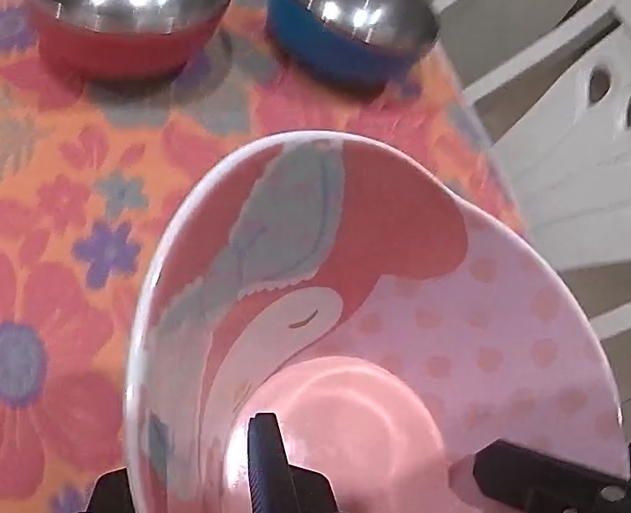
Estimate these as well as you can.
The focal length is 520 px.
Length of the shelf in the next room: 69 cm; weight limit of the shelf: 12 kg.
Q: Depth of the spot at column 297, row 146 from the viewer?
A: About 4.3 inches.
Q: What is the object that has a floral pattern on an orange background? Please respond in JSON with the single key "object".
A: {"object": "tablecloth"}
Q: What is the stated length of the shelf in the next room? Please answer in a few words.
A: 69 cm.
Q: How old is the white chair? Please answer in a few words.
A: Cannot be determined from the photo.
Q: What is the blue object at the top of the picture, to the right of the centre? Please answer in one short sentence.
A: It is a bowl with a shiny metallic interior.
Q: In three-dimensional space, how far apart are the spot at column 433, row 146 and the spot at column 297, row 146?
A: My estimate is 10.3 inches.
